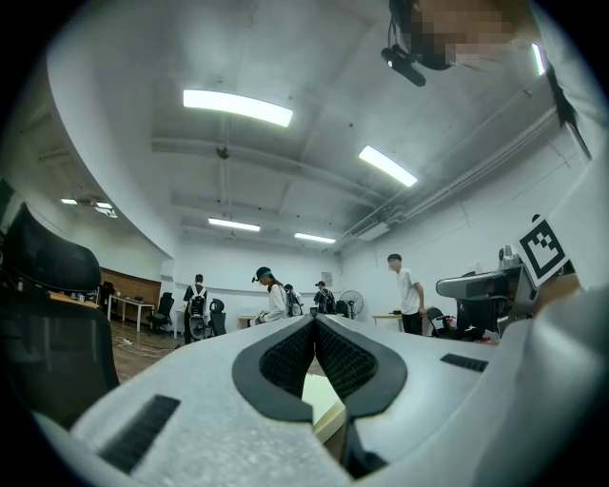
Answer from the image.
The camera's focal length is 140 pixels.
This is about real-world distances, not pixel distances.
* **the point at column 206, row 143 → the point at column 308, row 244 length:** 3.91 m
* **distant one of the point at column 206, row 143, the point at column 222, row 178:** the point at column 222, row 178
* **measured depth of the point at column 222, row 206:** 3.14 m
* **the point at column 284, row 222 depth (from camera):** 3.72 m
* **camera range to the point at column 378, row 310:** 3.53 m
